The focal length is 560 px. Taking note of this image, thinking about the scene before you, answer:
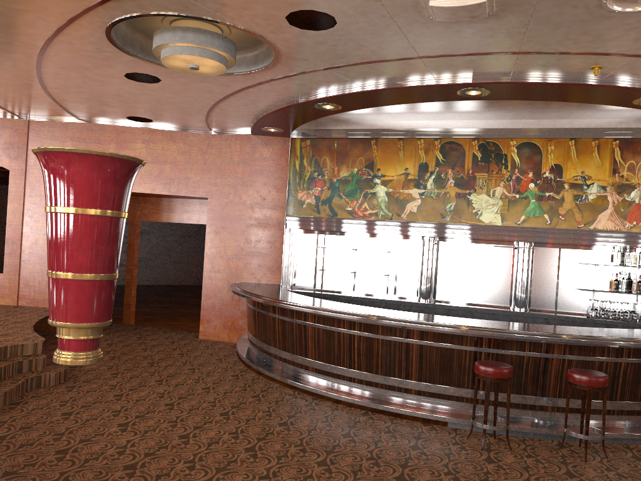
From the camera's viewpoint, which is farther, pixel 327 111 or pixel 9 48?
pixel 327 111

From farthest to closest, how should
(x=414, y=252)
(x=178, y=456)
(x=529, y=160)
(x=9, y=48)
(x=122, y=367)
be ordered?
(x=414, y=252) > (x=529, y=160) > (x=122, y=367) > (x=9, y=48) > (x=178, y=456)

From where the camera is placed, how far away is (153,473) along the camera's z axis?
13.4ft

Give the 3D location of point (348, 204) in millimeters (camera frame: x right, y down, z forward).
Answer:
(469, -720, 9140)

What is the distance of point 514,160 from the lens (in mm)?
8347

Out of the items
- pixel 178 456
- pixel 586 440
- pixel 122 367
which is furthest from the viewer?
pixel 122 367

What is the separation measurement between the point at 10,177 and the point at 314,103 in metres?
5.71

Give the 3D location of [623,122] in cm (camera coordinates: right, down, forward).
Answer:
(427, -178, 784)

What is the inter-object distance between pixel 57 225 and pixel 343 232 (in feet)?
24.8

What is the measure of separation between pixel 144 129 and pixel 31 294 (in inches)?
134

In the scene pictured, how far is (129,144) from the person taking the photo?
9.43 metres

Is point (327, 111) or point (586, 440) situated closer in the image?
point (586, 440)

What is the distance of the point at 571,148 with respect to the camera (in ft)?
26.6

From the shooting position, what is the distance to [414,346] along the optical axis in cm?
587

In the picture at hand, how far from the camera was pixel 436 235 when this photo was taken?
28.4 ft

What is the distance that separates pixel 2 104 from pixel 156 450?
21.8 ft

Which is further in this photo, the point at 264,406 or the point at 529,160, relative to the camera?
the point at 529,160

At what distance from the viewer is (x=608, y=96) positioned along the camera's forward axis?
5950 millimetres

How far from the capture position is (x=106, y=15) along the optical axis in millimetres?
4783

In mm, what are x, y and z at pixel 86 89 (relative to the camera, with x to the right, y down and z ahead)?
(-3082, -2094, 7317)

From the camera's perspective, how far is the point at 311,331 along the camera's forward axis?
664cm

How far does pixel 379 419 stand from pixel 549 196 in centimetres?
448

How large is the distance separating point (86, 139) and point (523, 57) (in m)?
7.18
